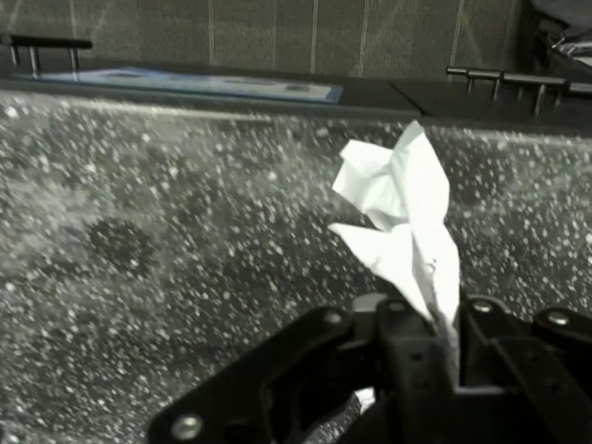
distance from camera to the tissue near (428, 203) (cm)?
13.7cm

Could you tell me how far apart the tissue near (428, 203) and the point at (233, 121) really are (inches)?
4.3in

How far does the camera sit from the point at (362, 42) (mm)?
985mm

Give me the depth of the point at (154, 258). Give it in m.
0.242m

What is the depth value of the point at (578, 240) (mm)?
213mm

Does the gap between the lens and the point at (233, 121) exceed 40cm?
no

